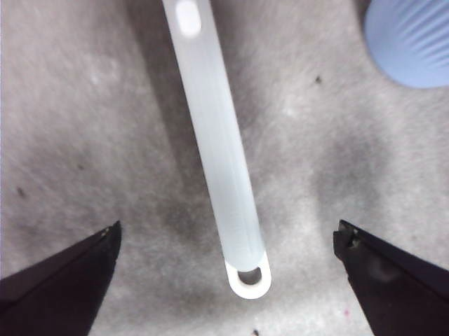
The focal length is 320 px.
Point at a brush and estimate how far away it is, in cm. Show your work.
Location: (214, 140)
Opposite edges: (199, 151), (241, 141)
Apparent size = √((241 − 199)² + (151 − 141)²) = 43 px
Actual size ≈ 1.9 cm
Depth = focal length × actual size / apparent size = 320 × 1.9 / 43 = 14.1 cm
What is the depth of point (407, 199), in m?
0.15
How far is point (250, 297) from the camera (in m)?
0.14
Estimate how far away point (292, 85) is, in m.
0.15
